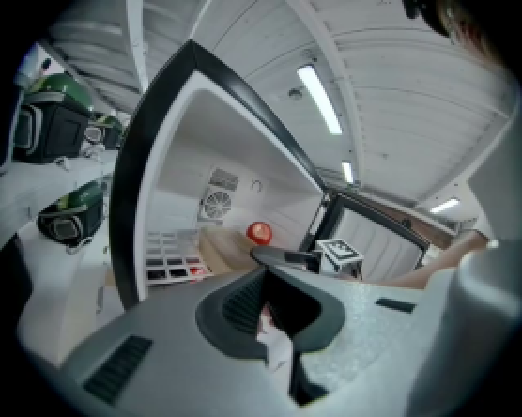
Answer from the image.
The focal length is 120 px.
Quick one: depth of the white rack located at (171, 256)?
190 mm
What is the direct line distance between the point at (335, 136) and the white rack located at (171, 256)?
3052 mm
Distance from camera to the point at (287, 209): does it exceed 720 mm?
Nope
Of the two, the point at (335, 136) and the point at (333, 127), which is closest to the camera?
The point at (333, 127)
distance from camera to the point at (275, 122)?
124 mm
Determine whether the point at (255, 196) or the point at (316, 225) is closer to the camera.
The point at (316, 225)
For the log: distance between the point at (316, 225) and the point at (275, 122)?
314 mm
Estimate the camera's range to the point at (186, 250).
227 mm
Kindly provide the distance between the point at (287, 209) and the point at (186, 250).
306 mm
